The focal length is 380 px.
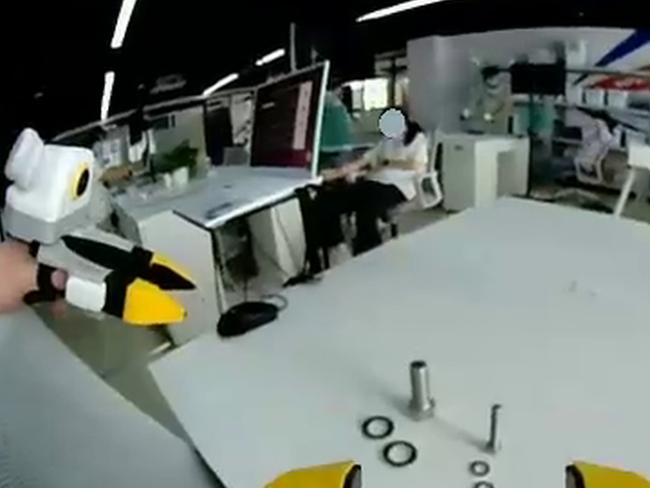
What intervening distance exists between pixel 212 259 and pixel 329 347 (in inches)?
65.05

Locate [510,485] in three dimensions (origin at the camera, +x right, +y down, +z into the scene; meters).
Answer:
(0.148, 0.209, 0.254)

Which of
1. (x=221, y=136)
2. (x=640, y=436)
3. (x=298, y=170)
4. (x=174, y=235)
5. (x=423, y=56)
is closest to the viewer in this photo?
(x=640, y=436)

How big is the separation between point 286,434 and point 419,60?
6.33 m

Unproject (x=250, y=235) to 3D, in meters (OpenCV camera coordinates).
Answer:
(-0.554, -0.069, 2.782)

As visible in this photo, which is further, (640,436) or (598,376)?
(598,376)

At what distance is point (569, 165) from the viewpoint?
3625 mm

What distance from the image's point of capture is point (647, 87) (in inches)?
134.25

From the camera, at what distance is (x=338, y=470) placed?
0.09 meters

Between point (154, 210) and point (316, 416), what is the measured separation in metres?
2.00

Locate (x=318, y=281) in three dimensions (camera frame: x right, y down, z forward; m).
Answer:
(-0.013, 0.071, 0.746)

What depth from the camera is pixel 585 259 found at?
0.66 metres

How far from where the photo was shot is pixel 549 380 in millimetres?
366

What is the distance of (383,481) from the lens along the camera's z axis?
0.29 meters

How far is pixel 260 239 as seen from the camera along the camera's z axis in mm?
2654

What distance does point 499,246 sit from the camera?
2.566 feet

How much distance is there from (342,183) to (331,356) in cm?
220.8

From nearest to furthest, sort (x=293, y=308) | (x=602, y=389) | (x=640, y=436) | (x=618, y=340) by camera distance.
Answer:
1. (x=640, y=436)
2. (x=602, y=389)
3. (x=618, y=340)
4. (x=293, y=308)

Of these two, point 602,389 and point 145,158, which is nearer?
point 602,389

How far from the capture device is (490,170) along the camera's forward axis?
349.4cm

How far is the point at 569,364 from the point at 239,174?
98.1cm

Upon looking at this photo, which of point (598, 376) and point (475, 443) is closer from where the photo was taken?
point (475, 443)

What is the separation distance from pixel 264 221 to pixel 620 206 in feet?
8.79
